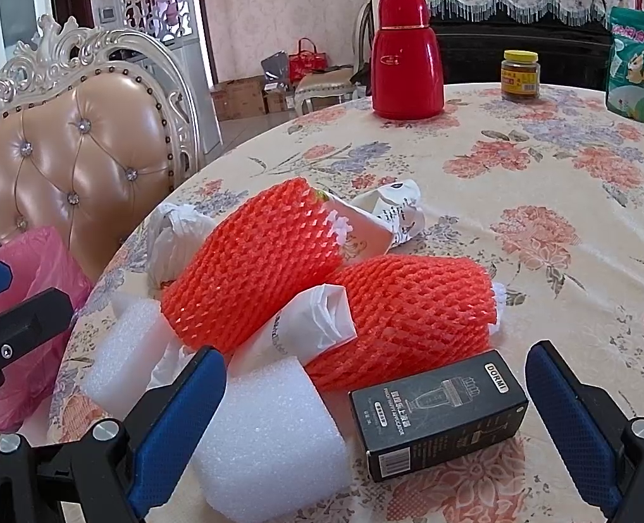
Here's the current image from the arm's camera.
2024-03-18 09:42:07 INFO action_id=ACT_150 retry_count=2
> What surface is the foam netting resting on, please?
A table with a floral tablecloth.
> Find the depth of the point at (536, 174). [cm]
Depth: 43.3 cm.
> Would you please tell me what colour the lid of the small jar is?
The jar's lid is yellow.
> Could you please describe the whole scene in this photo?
A round table with a floral cloth holds red foam netting, white foam pieces, crumpled white wrapping and a small black box, with a red flask and a yellow-lidded jar further back. An ornate padded chair and a pink bag are on the left, and blue-padded gripper fingers show at the lower edges. More boxes and a red handbag can be seen in the background.
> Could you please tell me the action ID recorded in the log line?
The action ID is ACT_150.
